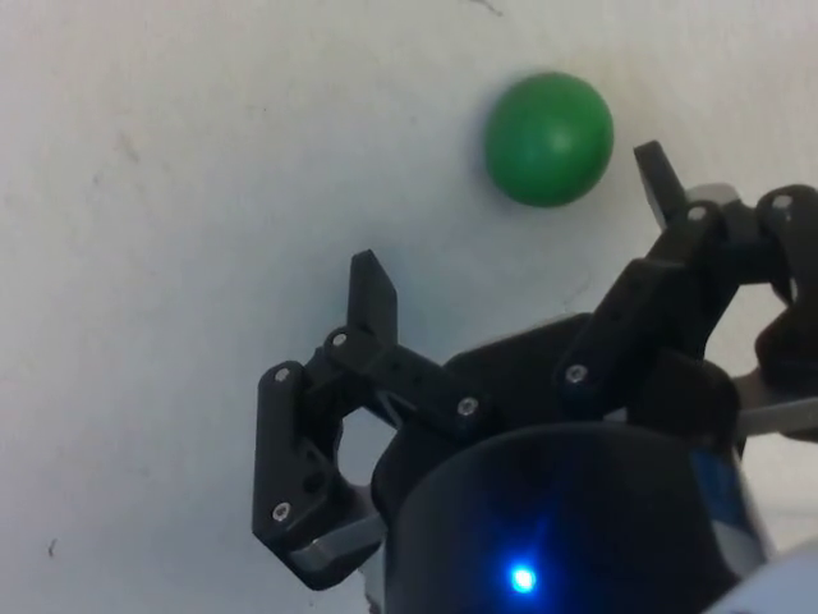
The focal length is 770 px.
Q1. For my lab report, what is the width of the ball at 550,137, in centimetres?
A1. 4.4

